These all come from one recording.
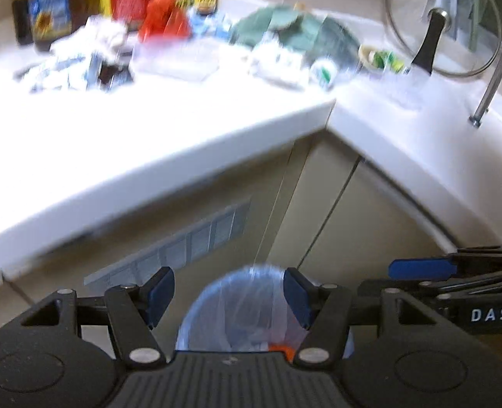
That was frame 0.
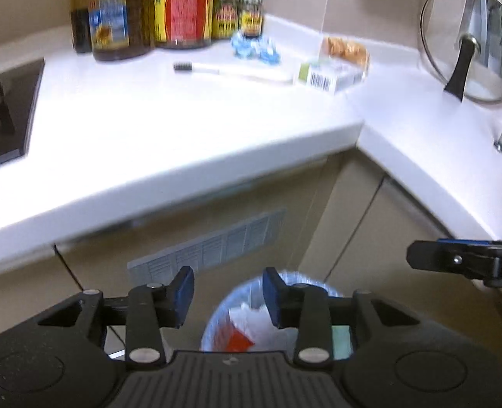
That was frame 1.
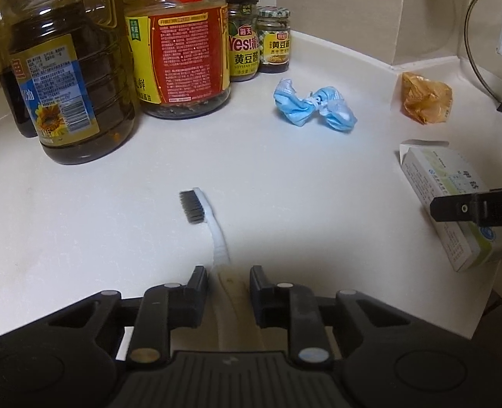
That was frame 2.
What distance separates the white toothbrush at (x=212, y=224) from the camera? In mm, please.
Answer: 204
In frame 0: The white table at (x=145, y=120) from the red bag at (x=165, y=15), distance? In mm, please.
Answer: 175
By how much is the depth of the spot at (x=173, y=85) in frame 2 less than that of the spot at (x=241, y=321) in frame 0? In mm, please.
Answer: 212
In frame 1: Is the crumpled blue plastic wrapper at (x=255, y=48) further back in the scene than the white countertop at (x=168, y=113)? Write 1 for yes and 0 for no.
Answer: 1
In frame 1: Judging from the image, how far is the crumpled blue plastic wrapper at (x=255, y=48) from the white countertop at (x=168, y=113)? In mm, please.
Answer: 249
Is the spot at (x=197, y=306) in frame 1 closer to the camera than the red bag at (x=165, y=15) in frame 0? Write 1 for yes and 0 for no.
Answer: 0
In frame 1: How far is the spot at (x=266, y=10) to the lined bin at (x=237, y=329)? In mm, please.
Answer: 676
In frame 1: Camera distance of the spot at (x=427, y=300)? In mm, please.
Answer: 343
